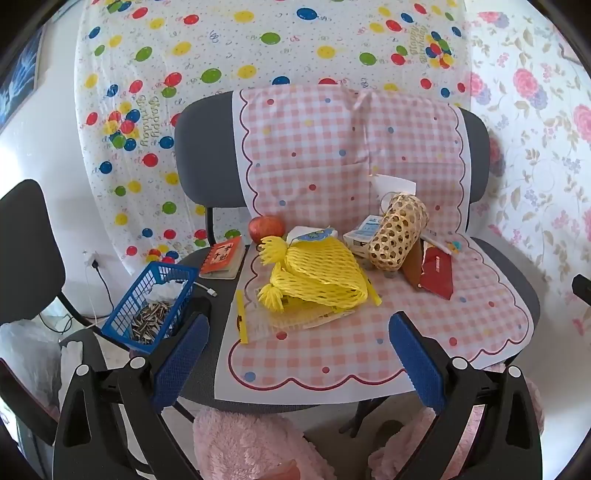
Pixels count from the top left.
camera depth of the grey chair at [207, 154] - 446 mm.
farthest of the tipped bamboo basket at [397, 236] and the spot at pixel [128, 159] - The spot at pixel [128, 159].
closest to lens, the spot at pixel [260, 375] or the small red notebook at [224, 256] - The spot at pixel [260, 375].
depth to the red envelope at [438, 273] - 385 mm.
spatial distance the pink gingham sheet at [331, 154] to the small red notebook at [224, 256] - 302 mm.
